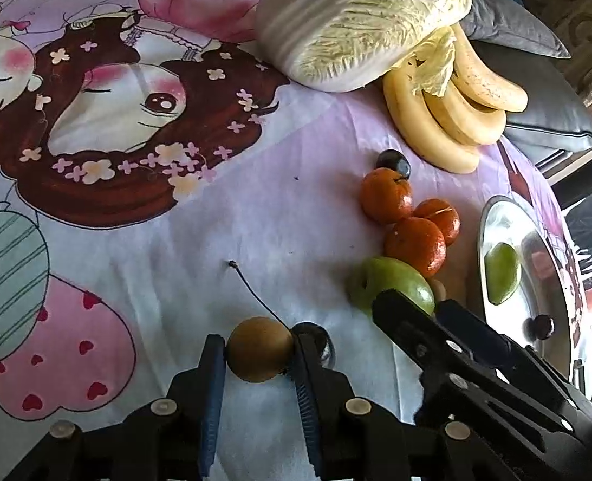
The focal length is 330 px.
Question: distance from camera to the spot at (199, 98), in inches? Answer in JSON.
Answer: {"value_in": 7.6}

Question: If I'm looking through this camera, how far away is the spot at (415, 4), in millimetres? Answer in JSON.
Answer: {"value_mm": 159}

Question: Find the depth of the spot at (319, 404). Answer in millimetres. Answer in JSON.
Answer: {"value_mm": 82}

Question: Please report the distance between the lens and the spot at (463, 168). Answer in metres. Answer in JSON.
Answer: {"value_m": 0.312}

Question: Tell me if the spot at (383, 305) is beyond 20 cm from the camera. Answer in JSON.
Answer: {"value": false}

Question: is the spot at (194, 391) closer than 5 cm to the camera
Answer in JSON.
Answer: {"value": false}

